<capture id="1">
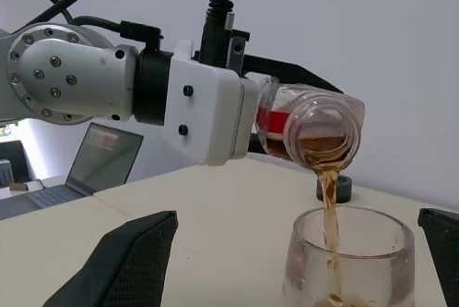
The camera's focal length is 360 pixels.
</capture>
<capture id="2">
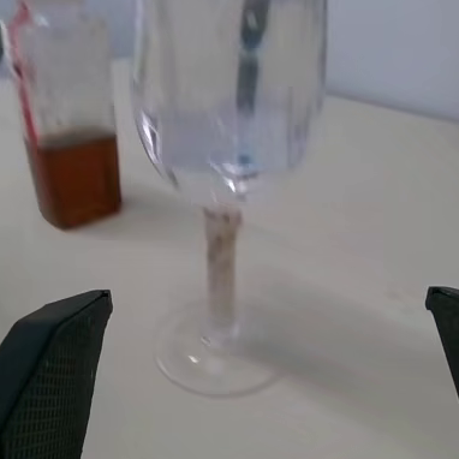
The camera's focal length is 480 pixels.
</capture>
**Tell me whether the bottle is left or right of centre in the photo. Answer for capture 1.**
right

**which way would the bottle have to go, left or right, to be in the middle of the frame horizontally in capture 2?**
right

